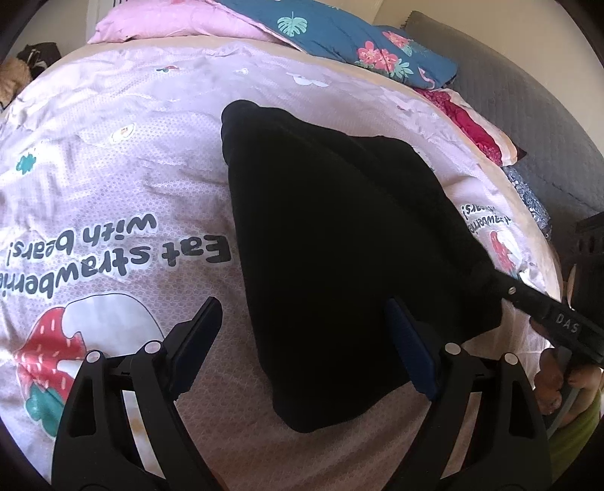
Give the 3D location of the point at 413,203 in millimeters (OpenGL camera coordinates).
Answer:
(92, 30, -174)

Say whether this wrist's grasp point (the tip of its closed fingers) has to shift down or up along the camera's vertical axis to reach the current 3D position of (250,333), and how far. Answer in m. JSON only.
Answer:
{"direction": "down", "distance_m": 0.026}

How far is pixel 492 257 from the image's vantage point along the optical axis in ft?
0.918

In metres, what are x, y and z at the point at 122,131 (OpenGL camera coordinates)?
(-0.208, 0.126, -0.187)

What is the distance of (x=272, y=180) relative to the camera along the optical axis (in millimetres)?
144

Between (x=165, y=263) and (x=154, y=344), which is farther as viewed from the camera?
(x=165, y=263)

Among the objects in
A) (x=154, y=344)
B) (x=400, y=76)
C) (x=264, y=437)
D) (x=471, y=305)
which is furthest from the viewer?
(x=400, y=76)

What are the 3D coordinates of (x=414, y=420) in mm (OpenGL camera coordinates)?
(81, -130, -115)

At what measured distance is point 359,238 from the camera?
13.6cm

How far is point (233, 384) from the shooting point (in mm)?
117

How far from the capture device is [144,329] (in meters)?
0.118

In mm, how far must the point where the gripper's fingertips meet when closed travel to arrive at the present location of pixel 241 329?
46

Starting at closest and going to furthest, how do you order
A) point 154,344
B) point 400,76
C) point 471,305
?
point 154,344, point 471,305, point 400,76

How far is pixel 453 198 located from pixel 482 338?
22.8cm

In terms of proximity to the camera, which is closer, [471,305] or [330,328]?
[330,328]

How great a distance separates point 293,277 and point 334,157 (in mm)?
101

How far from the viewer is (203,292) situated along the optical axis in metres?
0.146

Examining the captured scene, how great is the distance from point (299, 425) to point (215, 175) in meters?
0.206

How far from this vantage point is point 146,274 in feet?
0.450

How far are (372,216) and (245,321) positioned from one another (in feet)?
0.358

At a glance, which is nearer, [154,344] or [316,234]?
[154,344]

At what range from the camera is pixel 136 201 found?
16.2 cm

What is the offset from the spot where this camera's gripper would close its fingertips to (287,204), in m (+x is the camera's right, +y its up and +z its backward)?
(-0.008, 0.056, -0.007)

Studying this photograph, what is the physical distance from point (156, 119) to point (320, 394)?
1.022 ft

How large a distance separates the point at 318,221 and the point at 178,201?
12.2 cm

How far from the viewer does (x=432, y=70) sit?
82.1 centimetres

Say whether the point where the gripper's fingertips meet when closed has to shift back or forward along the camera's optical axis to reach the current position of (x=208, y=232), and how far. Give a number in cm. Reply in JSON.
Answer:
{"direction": "forward", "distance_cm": 4.0}
